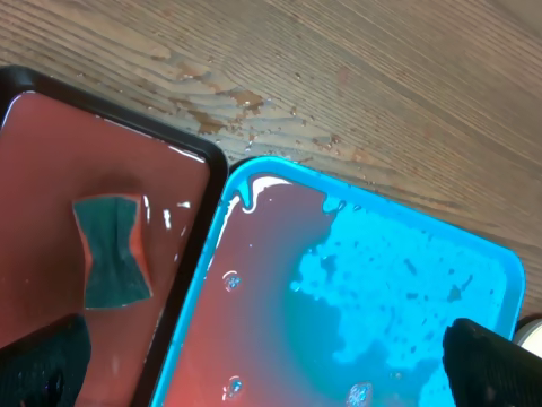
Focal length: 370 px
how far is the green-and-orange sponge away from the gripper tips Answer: About 0.235 metres
